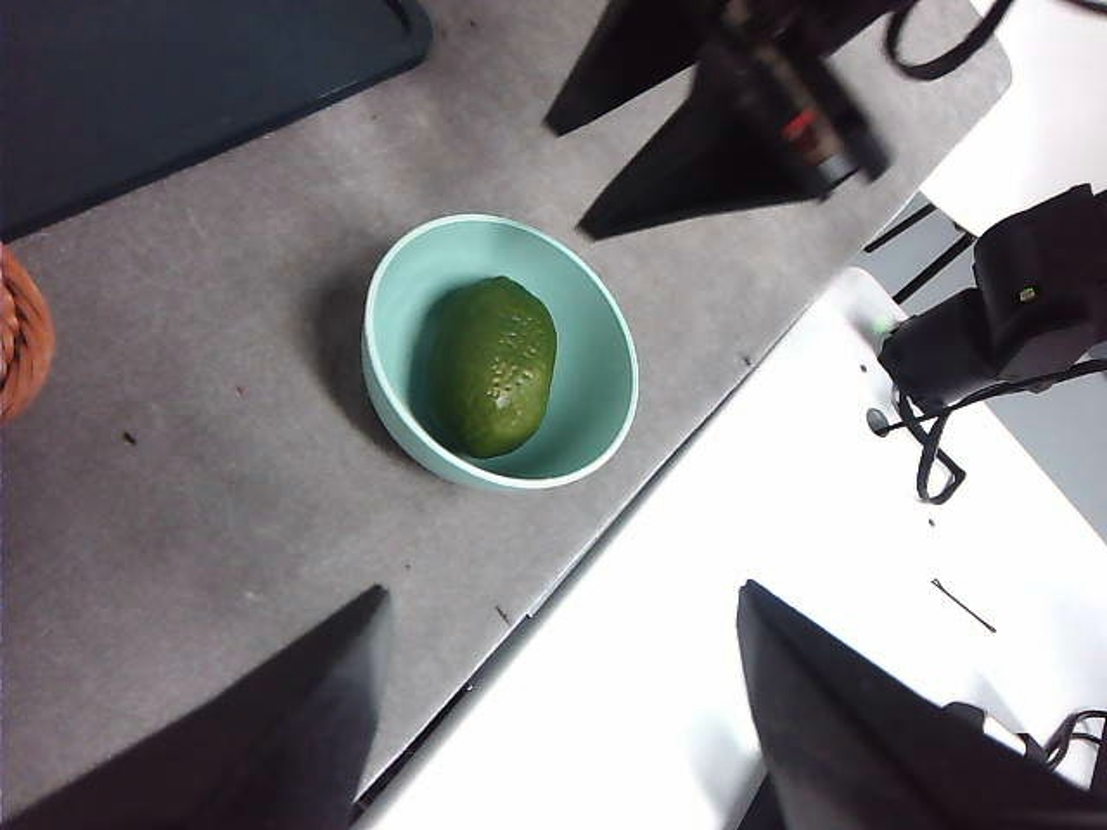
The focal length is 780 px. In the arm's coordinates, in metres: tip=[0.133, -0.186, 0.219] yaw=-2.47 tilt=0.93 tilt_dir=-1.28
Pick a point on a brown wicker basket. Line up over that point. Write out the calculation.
Brown wicker basket: pixel (25, 315)
Spot straight below the gripper: (324, 732)
Gap right in the picture ≈ -0.113 m
Gap up in the picture ≈ 0.102 m
Picture right, in the arm's axes = (cos(yaw), sin(yaw)) = (cos(-2.47), sin(-2.47)) = (-0.783, -0.622)
Picture up, in the arm's axes = (-sin(yaw), cos(yaw)) = (0.622, -0.783)
Move = gap right × picture right + gap up × picture up = -0.113 × (-0.783, -0.622) + 0.102 × (0.622, -0.783) = (0.152, -0.010) m
Target = tip + move = (0.133, -0.186) + (0.152, -0.010) = (0.285, -0.196) m
Distance to move = √(0.152² + (-0.010)²) = 0.152 m
Lined up to begin with (within 0.02 m)? 0.152 ≥ 0.02, so no
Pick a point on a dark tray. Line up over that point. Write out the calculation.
Dark tray: pixel (125, 90)
Spot straight below the gripper: (324, 732)
Gap right in the picture ≈ -0.118 m
Gap up in the picture ≈ 0.243 m
Picture right, in the arm's axes = (cos(yaw), sin(yaw)) = (cos(-2.47), sin(-2.47)) = (-0.783, -0.622)
Picture up, in the arm's axes = (-sin(yaw), cos(yaw)) = (0.622, -0.783)
Move = gap right × picture right + gap up × picture up = -0.118 × (-0.783, -0.622) + 0.243 × (0.622, -0.783) = (0.244, -0.117) m
Target = tip + move = (0.133, -0.186) + (0.244, -0.117) = (0.377, -0.303) m
Distance to move = √(0.244² + (-0.117)²) = 0.271 m
Lined up to begin with (within 0.02 m)? 0.271 ≥ 0.02, so no
